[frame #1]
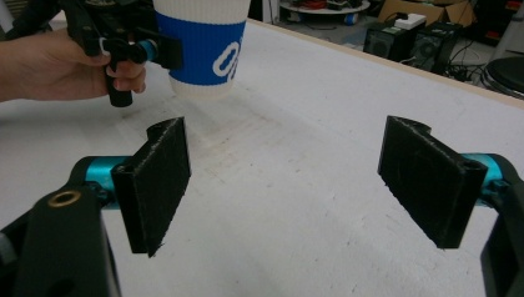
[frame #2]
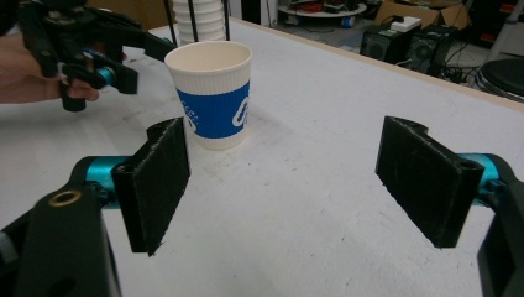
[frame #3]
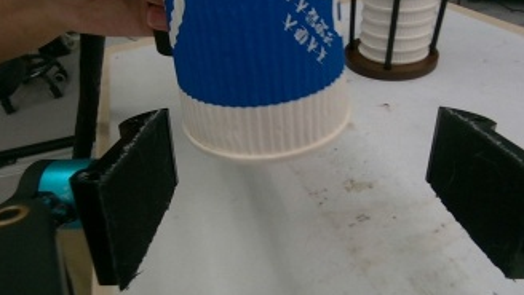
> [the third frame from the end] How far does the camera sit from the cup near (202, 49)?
It's 210 millimeters away.
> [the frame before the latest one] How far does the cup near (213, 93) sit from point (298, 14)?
2890 millimeters or so.
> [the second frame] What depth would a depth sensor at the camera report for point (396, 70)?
425 millimeters or so.
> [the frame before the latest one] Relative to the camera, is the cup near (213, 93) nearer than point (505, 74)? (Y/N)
Y
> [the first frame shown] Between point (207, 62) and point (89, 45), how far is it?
The distance is about 87 millimeters.
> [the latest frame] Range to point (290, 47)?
109 millimeters, roughly.
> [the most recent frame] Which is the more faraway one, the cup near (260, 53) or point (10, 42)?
Point (10, 42).
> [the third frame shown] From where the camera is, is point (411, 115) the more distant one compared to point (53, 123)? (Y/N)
N
